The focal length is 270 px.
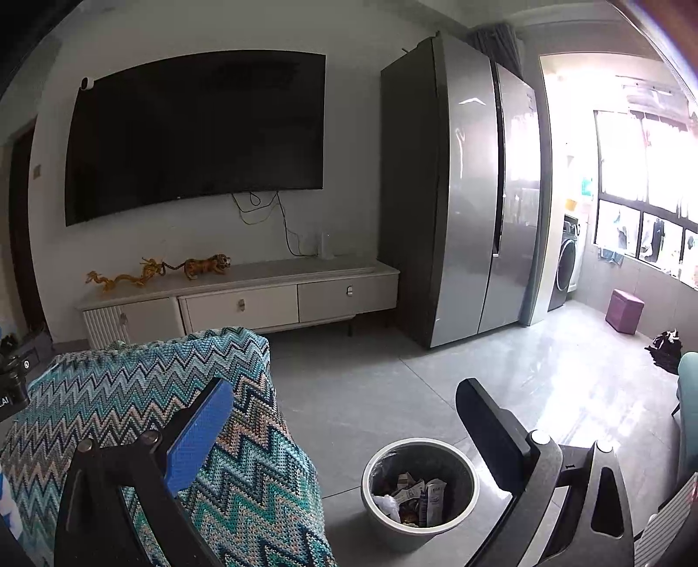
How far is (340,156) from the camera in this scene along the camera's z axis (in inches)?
56.51

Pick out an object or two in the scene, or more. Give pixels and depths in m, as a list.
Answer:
- round grey waste bin (419, 489): 0.500 m
- tall steel refrigerator (470, 196): 1.119 m
- grey tiled floor (384, 392): 1.087 m

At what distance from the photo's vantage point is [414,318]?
1.45 meters

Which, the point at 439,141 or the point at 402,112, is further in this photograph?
the point at 402,112

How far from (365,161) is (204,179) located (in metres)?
0.96

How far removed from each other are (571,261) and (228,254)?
288.2 centimetres

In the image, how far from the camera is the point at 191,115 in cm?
96.3

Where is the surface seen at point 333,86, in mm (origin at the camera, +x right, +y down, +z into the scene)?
(-66, -1315, 1234)

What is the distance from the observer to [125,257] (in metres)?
1.11

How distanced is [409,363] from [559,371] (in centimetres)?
92.0

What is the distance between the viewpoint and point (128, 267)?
1.13m

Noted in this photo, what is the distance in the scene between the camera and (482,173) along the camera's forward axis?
1100 millimetres

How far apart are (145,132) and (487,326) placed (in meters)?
2.27

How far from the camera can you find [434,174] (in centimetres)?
111.8

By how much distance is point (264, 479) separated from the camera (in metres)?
0.26

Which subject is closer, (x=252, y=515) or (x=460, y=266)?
(x=252, y=515)

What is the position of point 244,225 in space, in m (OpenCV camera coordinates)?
(-0.552, -0.433, 1.372)

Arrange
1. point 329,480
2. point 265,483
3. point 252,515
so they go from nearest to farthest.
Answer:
1. point 252,515
2. point 265,483
3. point 329,480
